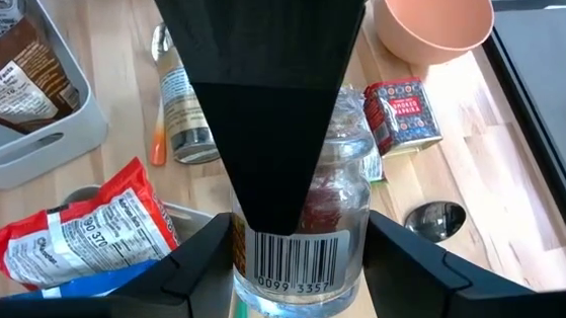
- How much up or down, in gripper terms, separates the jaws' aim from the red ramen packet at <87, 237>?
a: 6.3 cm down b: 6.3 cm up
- a
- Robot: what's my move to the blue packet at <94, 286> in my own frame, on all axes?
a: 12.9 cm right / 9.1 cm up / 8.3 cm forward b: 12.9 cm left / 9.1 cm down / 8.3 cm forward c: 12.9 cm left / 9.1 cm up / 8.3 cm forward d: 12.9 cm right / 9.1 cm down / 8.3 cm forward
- b
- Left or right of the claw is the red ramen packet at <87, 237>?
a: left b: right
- a
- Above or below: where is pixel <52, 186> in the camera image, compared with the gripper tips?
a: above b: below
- a
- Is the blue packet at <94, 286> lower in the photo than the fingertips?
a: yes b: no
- a
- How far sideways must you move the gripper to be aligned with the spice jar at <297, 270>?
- 0.4 cm left
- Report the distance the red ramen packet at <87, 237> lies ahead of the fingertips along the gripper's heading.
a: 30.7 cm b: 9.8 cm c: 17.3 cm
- b
